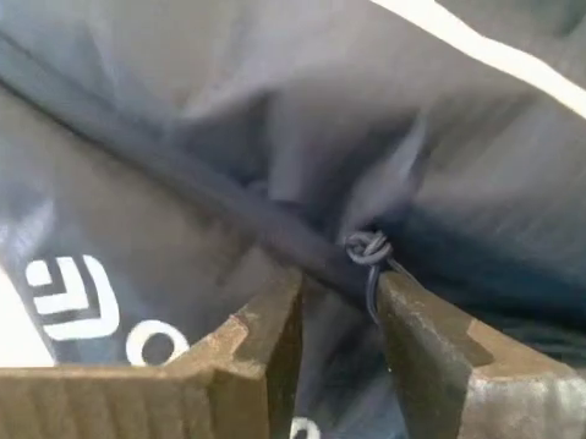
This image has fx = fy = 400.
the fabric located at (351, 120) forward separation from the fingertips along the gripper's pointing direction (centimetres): 0.5
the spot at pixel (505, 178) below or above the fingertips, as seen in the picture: above
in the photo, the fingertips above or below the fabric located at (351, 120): below
